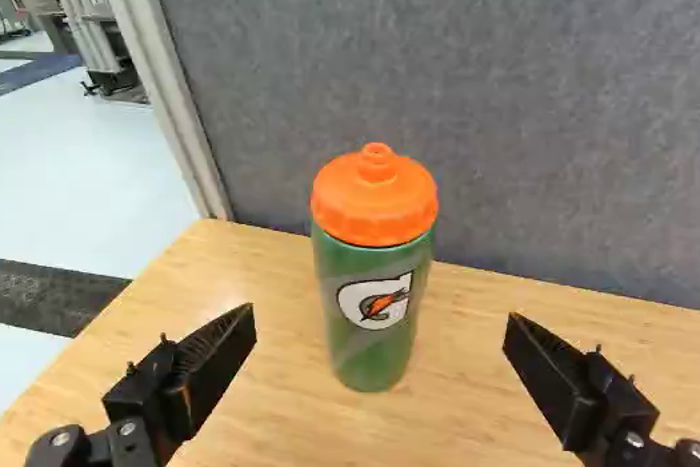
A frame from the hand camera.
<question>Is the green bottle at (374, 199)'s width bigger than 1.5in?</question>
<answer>yes</answer>
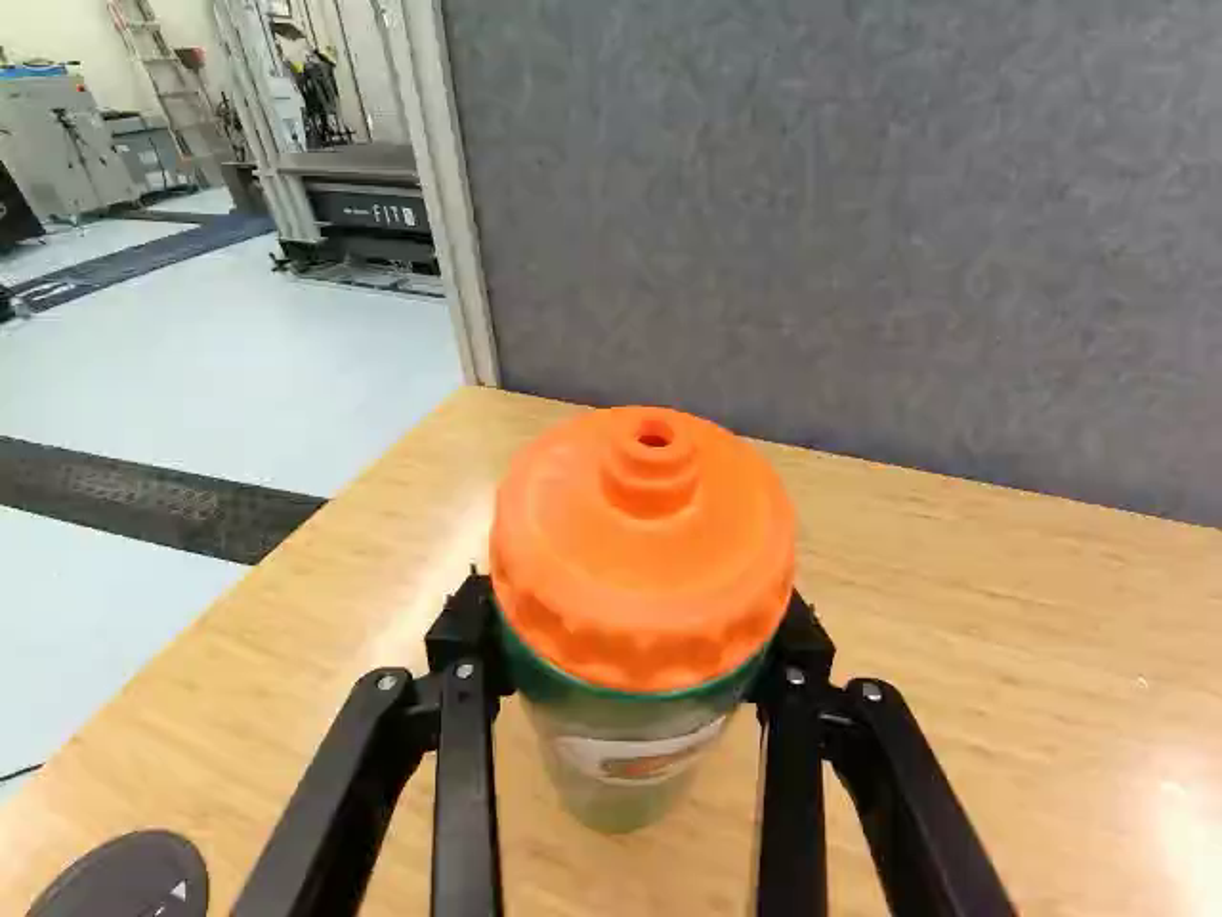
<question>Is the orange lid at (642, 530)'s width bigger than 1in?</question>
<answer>yes</answer>
